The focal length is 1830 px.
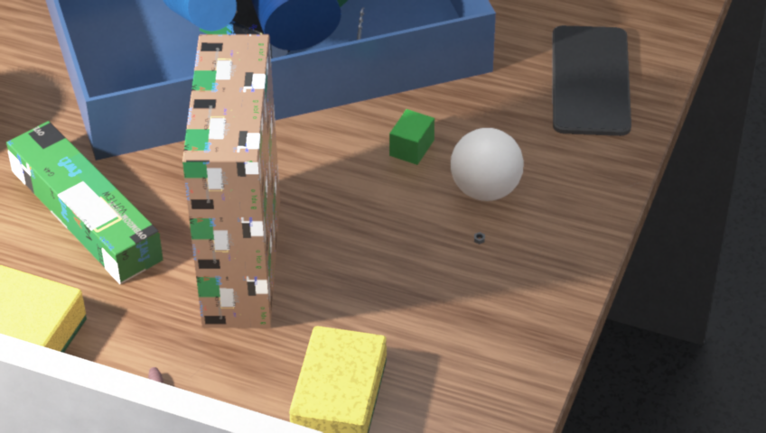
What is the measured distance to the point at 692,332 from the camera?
8.726ft

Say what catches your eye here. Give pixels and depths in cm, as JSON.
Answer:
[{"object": "block", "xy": [411, 136], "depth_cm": 170.1}, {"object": "box", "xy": [85, 202], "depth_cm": 163.1}]

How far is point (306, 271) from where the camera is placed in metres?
1.62

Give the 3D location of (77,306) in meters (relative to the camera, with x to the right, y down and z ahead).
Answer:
(-0.261, 0.077, 1.558)

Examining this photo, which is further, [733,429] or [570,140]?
[733,429]

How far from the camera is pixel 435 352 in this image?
5.111 feet

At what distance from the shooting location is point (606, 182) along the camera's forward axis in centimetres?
170.0

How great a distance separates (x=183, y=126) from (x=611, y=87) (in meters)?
0.42

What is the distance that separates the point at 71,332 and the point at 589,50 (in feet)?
1.97

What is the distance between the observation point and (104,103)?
1679 mm

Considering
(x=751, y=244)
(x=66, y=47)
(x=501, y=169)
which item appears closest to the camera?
(x=501, y=169)

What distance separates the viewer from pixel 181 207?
168.0 centimetres

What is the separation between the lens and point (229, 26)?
1815 mm

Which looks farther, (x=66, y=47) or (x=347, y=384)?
(x=66, y=47)

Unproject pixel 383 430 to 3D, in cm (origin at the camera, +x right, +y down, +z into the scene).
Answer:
(0.0, 17.6, 150.0)

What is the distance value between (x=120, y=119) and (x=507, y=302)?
0.40 m

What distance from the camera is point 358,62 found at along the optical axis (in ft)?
5.72

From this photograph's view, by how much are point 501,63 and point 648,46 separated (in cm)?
15.0
